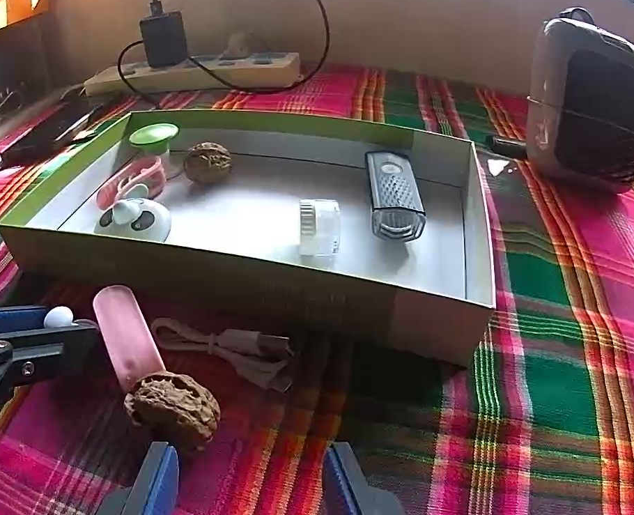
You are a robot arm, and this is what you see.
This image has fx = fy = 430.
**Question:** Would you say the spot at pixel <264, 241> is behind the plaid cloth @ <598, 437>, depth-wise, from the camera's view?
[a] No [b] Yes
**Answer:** [b] Yes

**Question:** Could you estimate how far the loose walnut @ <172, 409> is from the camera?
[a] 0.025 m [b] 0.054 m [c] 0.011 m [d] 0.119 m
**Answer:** [d] 0.119 m

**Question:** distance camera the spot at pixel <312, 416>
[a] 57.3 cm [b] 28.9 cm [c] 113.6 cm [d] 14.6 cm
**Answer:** [d] 14.6 cm

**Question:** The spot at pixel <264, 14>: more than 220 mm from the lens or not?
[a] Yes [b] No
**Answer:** [a] Yes

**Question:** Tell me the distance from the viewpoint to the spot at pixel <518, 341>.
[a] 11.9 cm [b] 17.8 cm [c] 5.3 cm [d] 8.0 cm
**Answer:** [b] 17.8 cm

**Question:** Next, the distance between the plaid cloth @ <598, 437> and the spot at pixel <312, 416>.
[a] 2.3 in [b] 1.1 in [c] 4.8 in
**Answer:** [c] 4.8 in

